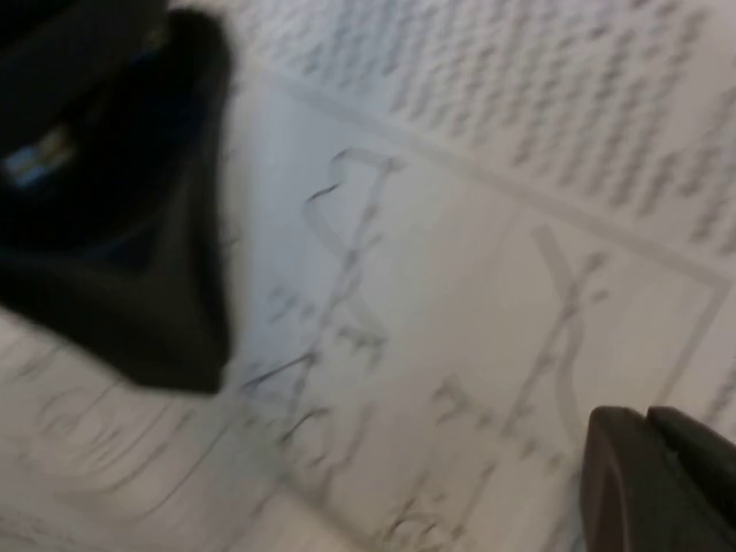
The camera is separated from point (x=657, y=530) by 8 cm.
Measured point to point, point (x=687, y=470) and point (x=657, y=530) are 2 cm apart.
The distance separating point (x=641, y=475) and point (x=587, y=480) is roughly 3 cm.
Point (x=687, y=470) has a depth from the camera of 9 cm.
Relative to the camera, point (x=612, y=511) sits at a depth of 10 cm.
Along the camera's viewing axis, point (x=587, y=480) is 11 cm out.
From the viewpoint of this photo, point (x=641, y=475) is 9 cm away.
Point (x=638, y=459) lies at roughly 9 cm from the camera.
